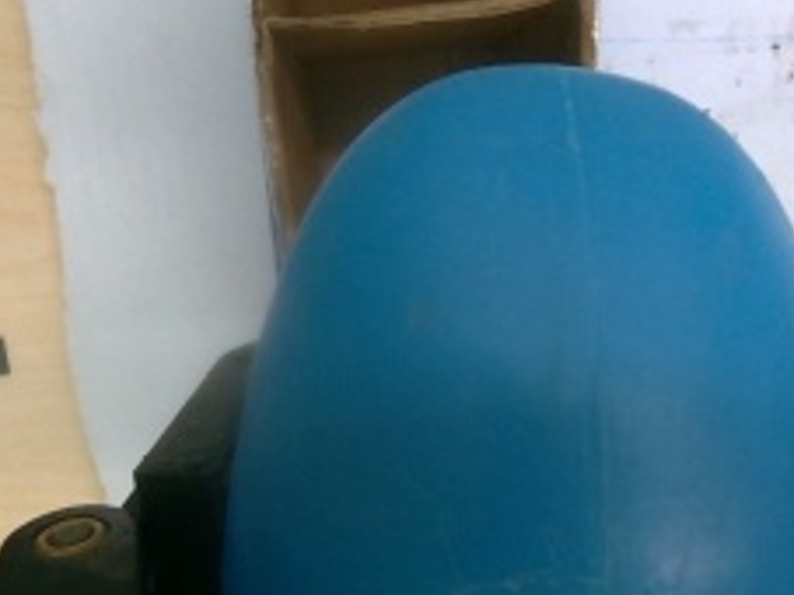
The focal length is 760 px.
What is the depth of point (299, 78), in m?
0.318
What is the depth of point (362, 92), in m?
0.391
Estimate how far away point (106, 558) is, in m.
0.069
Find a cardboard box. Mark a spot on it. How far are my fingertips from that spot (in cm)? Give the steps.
Where the fingertips would meet: pixel (495, 385), depth ≈ 11.2 cm
Cardboard box: pixel (403, 33), depth ≈ 25.1 cm
Ahead = object depth − fingertip depth = 25.1 − 11.2 = 13.9 cm
Right of the fingertips ≈ -1.7 cm
Down from the fingertips ≈ -10.9 cm
Distance = √(ahead² + right² + down²) = √(13.9² + (-1.7)² + (-10.9)²) = 17.7 cm
